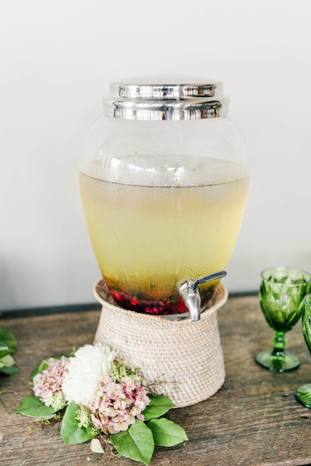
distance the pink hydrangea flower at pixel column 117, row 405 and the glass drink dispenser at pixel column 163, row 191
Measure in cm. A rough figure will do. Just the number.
34
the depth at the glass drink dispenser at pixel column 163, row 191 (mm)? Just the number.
1079
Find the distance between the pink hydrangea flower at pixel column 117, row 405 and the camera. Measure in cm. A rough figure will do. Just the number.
109
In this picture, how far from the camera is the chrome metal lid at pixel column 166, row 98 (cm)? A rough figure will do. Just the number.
107
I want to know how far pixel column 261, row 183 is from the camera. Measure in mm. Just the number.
1487
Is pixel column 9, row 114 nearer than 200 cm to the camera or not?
yes
